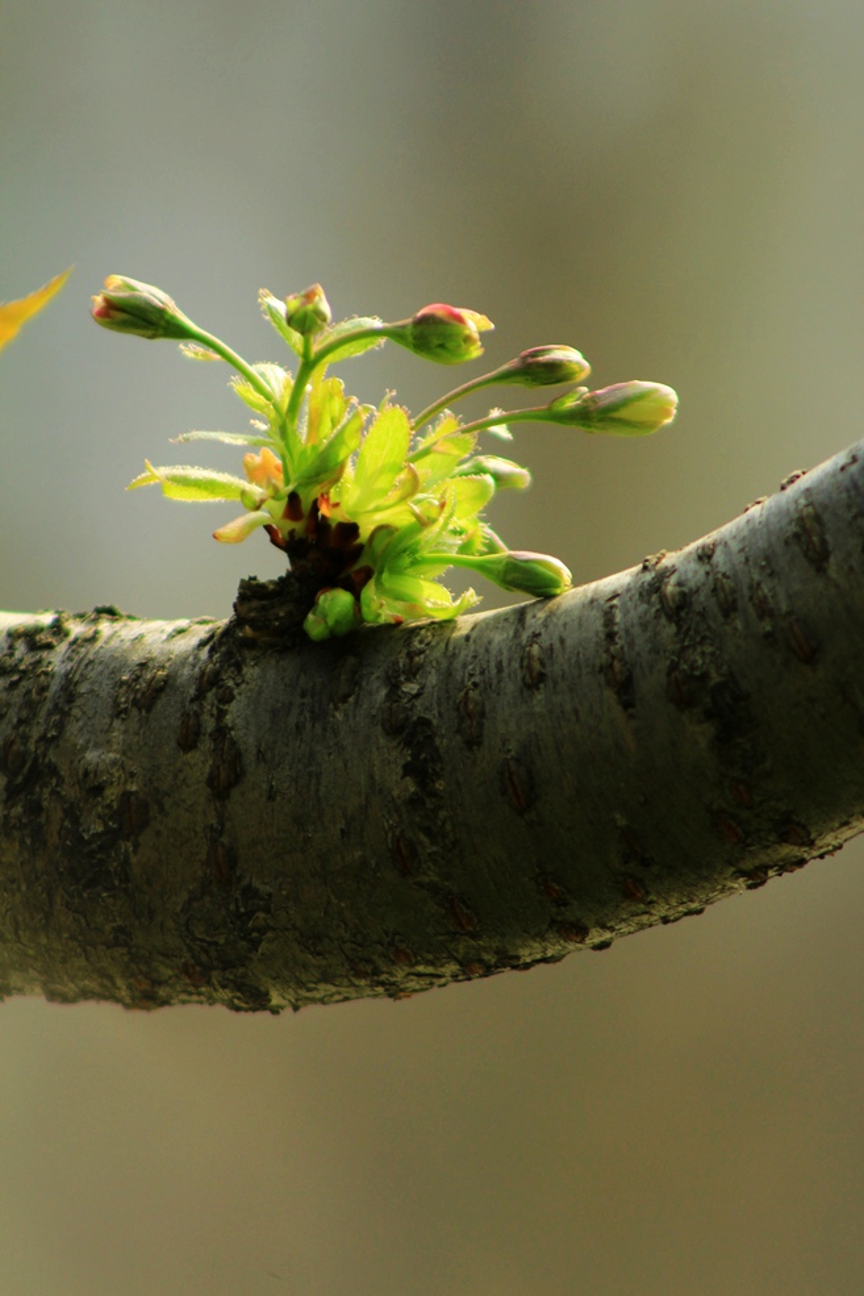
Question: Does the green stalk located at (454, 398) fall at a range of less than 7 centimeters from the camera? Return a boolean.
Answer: false

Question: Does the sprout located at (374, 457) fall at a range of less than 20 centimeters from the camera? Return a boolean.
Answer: true

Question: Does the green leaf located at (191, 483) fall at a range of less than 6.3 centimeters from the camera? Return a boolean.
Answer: false

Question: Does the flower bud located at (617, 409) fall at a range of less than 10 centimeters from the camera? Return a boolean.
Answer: false

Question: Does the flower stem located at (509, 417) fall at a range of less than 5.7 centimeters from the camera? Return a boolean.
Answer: false

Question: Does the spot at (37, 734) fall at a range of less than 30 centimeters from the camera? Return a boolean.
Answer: true

